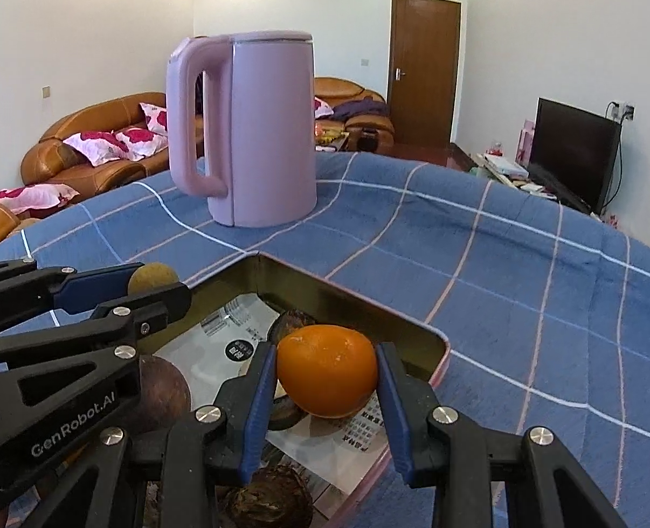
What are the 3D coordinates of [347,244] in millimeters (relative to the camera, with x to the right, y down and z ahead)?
(23, -19, 326)

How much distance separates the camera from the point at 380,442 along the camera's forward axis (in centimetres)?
15.5

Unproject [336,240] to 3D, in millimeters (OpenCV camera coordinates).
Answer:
(11, -24, 333)

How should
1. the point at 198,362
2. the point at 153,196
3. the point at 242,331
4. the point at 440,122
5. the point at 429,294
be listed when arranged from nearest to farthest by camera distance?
1. the point at 198,362
2. the point at 242,331
3. the point at 429,294
4. the point at 153,196
5. the point at 440,122

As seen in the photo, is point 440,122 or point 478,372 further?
point 440,122

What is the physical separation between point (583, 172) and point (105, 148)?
274.3cm

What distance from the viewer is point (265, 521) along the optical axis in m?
0.101

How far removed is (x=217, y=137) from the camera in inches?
12.02

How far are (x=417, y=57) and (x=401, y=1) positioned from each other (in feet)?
2.595

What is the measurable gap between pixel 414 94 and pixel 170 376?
4291 millimetres

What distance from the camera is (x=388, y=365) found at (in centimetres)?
10.0

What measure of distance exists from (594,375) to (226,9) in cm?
474.3

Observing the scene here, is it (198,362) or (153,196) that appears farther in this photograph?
(153,196)

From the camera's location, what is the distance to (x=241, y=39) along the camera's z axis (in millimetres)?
253

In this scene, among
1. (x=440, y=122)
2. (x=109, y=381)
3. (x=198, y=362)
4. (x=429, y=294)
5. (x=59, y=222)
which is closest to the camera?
(x=109, y=381)

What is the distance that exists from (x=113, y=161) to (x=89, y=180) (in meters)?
0.299

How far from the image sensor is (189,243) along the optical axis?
1.066 ft

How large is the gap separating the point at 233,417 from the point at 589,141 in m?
1.726

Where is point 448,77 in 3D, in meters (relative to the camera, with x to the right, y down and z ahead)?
(1.546, -2.340, 3.472)

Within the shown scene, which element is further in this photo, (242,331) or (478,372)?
(242,331)

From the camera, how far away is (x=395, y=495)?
0.426 feet

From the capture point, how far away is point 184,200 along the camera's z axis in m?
0.392

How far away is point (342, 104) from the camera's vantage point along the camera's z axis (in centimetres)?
319.8
